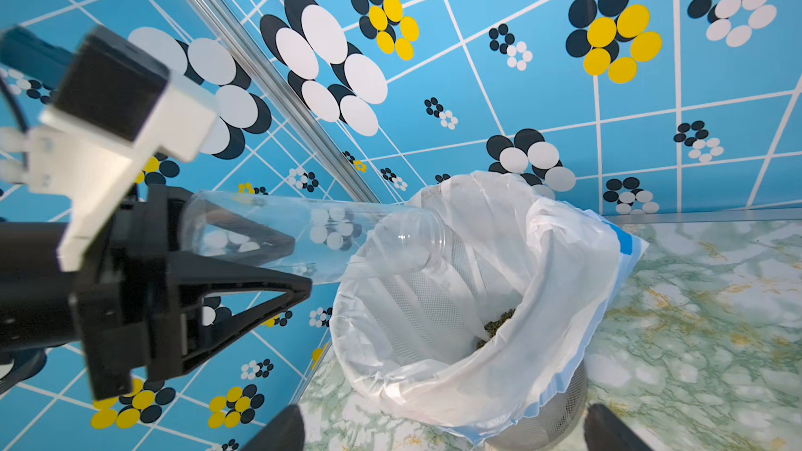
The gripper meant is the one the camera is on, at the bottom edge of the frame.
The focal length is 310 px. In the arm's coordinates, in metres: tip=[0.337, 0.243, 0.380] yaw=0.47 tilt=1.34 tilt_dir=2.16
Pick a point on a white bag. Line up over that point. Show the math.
White bag: pixel (420, 312)
Going straight down, the gripper lands: below the image
Gap right in the image ≈ -0.139 m
Gap up in the image ≈ 0.233 m
Image right, in the arm's axes = (cos(yaw), sin(yaw)) = (cos(0.47), sin(0.47)) = (0.892, 0.453)
Image up, in the arm's axes = (-sin(yaw), cos(yaw)) = (-0.453, 0.892)
Move = gap right · image right + gap up · image up = -0.139 · (0.892, 0.453) + 0.233 · (-0.453, 0.892) = (-0.230, 0.145) m
New position = tip + move = (0.337, 0.243) + (-0.230, 0.145) = (0.107, 0.388) m
Distance to move = √((-0.230)² + 0.145²) = 0.272 m
Lined up to begin with (within 0.02 m)? 0.272 ≥ 0.02, so no
